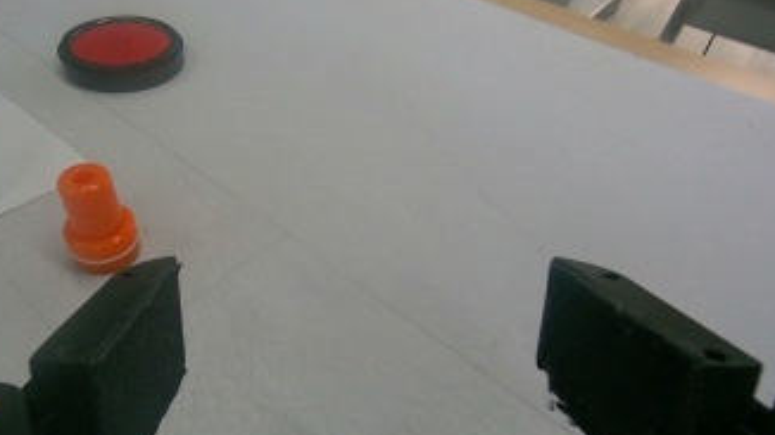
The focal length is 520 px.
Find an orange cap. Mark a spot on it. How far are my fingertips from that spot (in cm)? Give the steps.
Where the fingertips would meet: at (356, 291), depth ≈ 11.2 cm
Orange cap: at (101, 227), depth ≈ 18.5 cm
Ahead = object depth − fingertip depth = 18.5 − 11.2 = 7.3 cm
Right of the fingertips ≈ -8.6 cm
Down from the fingertips ≈ -1.9 cm
Straight-line distance = √(ahead² + right² + down²) = √(7.3² + (-8.6)² + (-1.9)²) = 11.4 cm
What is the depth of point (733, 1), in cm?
128.9
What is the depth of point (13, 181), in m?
0.228
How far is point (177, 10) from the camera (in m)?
0.357
